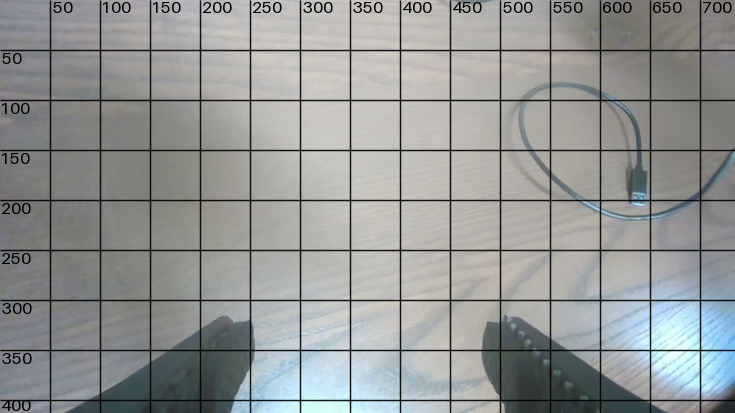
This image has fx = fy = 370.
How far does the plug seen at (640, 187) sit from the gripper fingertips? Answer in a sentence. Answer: Distance is 0.419 meters.
